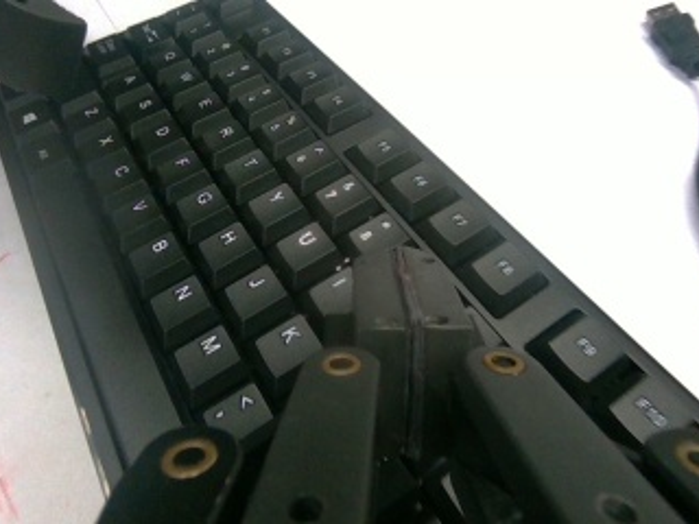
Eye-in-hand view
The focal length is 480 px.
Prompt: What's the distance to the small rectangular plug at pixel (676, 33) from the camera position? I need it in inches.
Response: Approximately 8.2 in.

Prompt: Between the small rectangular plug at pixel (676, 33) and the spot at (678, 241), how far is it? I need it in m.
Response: Approximately 0.111 m.

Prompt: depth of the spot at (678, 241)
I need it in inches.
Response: Approximately 6.3 in.

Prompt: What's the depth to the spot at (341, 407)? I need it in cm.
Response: Approximately 6.0 cm.

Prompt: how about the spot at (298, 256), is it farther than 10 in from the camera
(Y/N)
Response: N.

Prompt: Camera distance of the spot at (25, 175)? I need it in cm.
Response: Approximately 16.8 cm.

